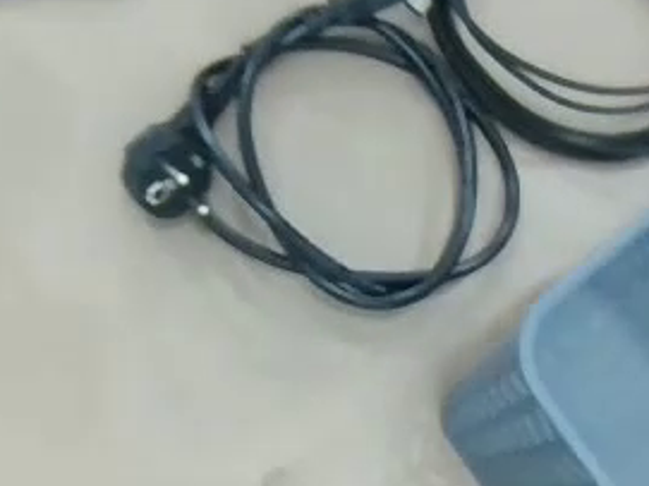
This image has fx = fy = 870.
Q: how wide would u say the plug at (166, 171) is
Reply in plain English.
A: Looks like 3.8 centimetres.
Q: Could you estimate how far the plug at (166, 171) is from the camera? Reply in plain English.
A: 37.1 centimetres from the camera.
